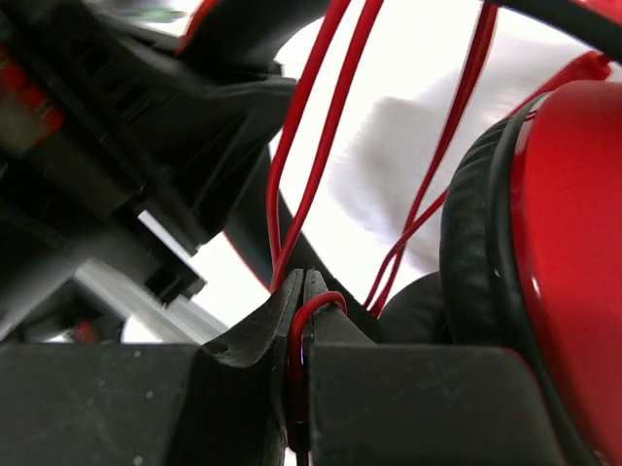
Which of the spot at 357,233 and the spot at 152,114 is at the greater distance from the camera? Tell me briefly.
Probably the spot at 357,233.
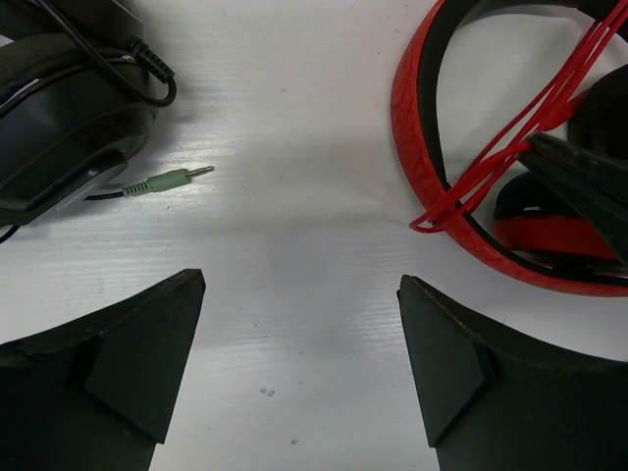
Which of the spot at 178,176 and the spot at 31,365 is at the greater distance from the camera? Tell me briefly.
Probably the spot at 178,176.
